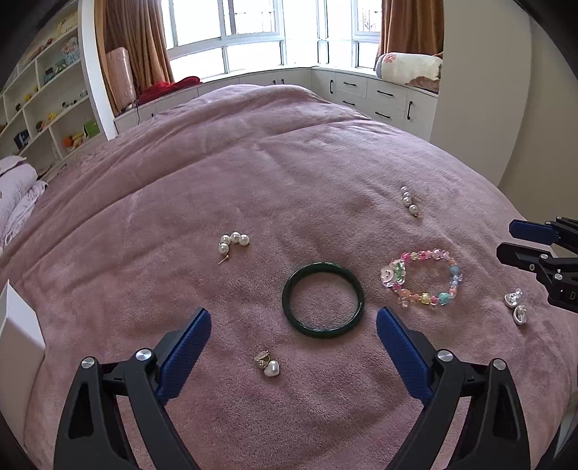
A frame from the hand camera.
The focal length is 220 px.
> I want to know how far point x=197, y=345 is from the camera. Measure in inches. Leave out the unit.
3.6
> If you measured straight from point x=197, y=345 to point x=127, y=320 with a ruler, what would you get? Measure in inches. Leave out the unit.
6.1
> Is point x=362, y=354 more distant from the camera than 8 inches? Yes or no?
no
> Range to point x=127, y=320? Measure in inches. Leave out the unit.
6.9
